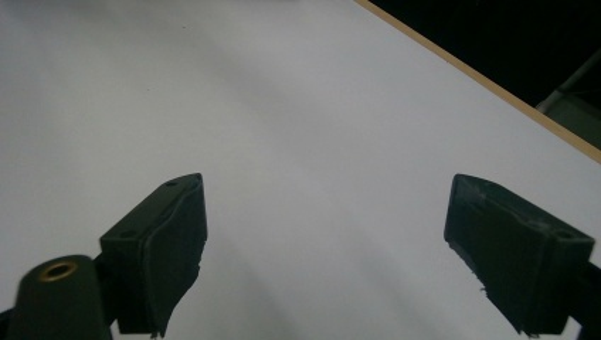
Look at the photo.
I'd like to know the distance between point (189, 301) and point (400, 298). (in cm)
10.3 centimeters.

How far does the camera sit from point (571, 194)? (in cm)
26.6 centimeters.

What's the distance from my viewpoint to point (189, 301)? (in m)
0.131 meters.

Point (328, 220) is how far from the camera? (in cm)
17.9 centimeters.

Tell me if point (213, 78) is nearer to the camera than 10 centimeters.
No.

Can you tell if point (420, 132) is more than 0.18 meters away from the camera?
Yes.

